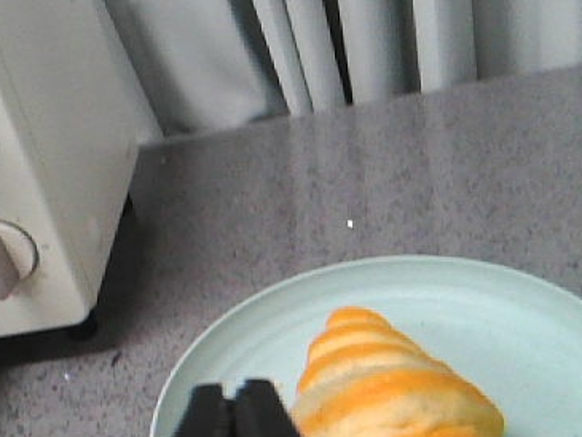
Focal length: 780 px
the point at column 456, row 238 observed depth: 45.8 cm
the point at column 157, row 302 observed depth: 45.5 cm
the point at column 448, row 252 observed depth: 44.7 cm
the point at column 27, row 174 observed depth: 36.0 cm
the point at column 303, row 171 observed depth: 56.7 cm
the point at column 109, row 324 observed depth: 44.3 cm
